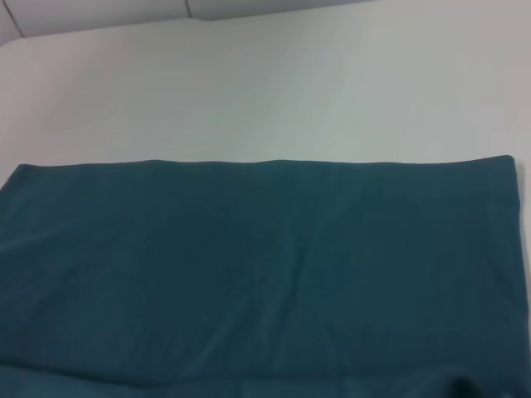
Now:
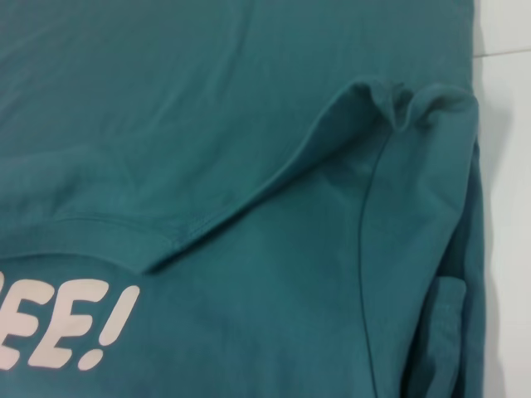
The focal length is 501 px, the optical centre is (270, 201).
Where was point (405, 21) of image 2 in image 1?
[460, 301]
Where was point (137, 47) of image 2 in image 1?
[186, 260]
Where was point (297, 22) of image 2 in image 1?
[351, 273]
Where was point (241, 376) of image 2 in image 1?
out of view
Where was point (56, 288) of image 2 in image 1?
out of view
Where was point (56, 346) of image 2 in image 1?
out of view
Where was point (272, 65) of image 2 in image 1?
[327, 316]
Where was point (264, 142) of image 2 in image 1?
out of view
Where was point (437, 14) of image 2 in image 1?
[492, 302]
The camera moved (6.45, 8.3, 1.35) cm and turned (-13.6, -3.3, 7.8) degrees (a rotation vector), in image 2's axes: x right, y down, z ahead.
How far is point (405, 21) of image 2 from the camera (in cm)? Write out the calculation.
In image 1: (460, 301)
Lens distortion: small
Without the rotation = (460, 301) rotated by (13.6, 3.3, -7.8) degrees = (495, 153)
Disparity in y = 153 - 21 = 132 px
Pixels from centre = 153 - 201 = -48 px
Depth = (focal length * move down - pixels from centre * move ahead) / disparity = (501 * 8.3 - (-48) * 1.35) / 132 = (4158.3 - (-64.8)) / 132 = 4223.1 / 132 = 32.0 cm
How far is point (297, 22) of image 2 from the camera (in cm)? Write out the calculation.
In image 1: (351, 273)
Lens distortion: small
Without the rotation = (351, 273) rotated by (13.6, 3.3, -7.8) degrees = (382, 140)
Disparity in y = 140 - 22 = 118 px
Pixels from centre = 140 - 201 = -61 px
Depth = (focal length * move down - pixels from centre * move ahead) / disparity = (501 * 8.3 - (-61) * 1.35) / 118 = (4158.3 - (-82.35)) / 118 = 4240.65 / 118 = 35.9 cm
